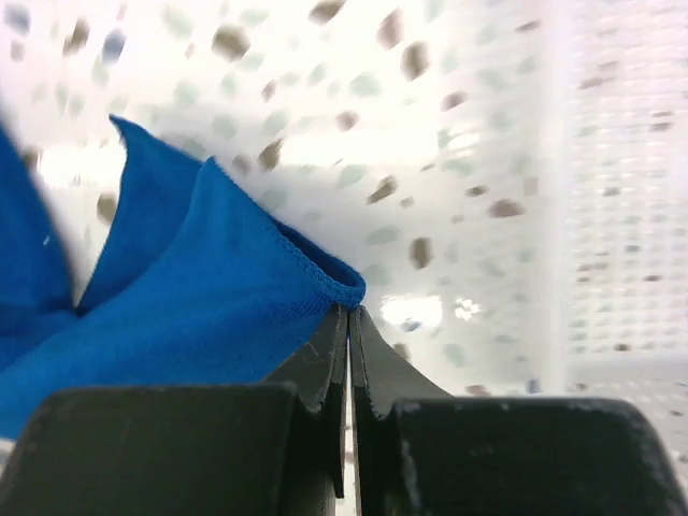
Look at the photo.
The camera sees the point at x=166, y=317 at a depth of 23 centimetres.
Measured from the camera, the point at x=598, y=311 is 28 centimetres away.
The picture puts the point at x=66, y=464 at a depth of 3 centimetres.
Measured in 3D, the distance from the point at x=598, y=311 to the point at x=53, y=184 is 37 centimetres.
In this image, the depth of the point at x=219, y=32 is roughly 25 centimetres.
